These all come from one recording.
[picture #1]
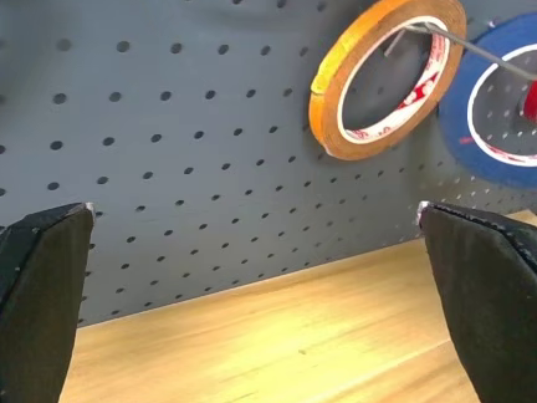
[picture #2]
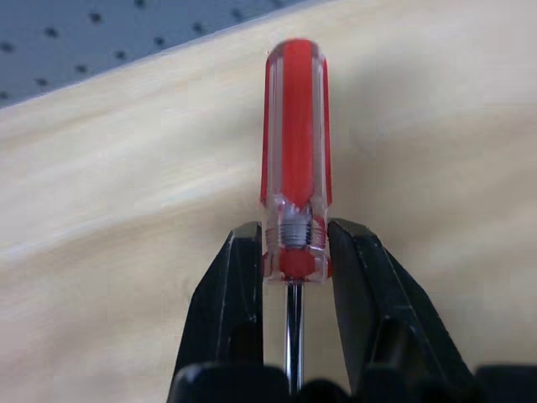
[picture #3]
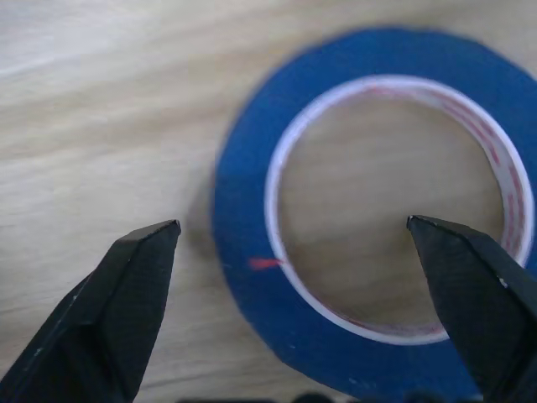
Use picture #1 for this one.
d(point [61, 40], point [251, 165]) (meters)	0.14
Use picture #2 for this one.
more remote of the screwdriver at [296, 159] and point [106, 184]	point [106, 184]
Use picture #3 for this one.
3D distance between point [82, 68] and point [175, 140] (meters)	0.05
